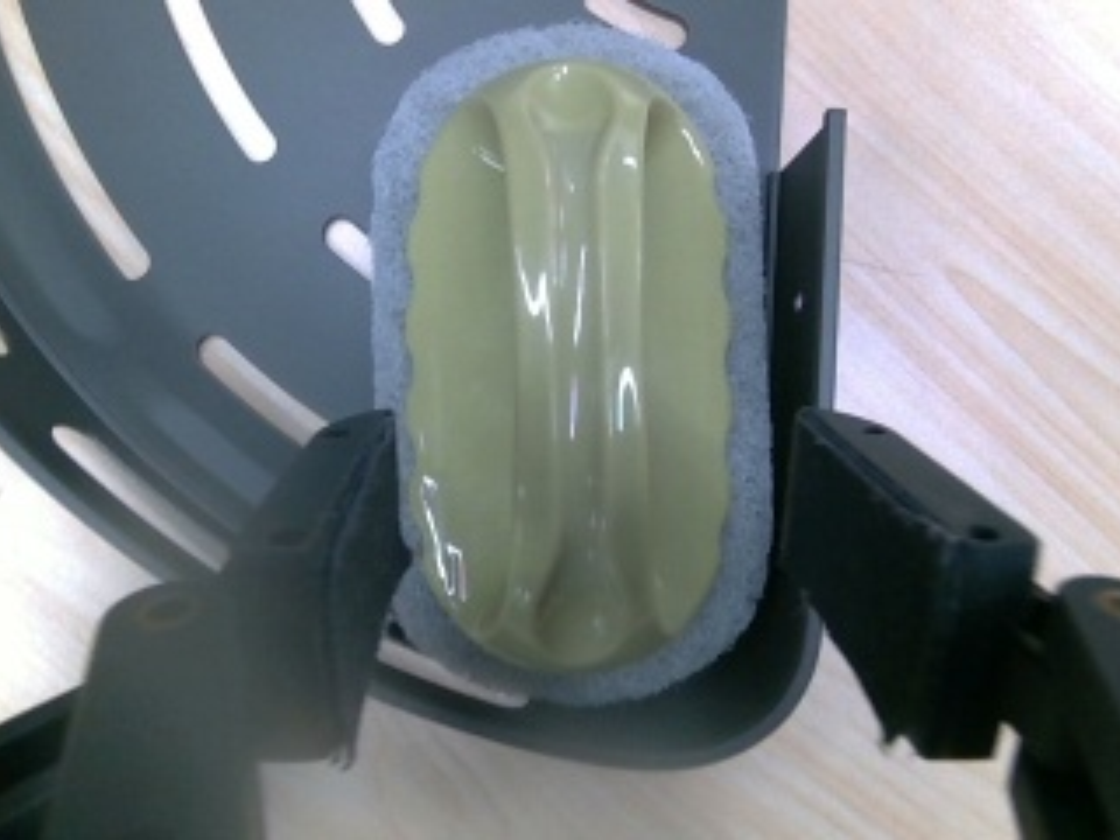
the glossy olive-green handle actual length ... 10.6 cm
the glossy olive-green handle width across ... 5.5 cm
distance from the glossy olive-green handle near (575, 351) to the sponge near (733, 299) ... 3.6 cm
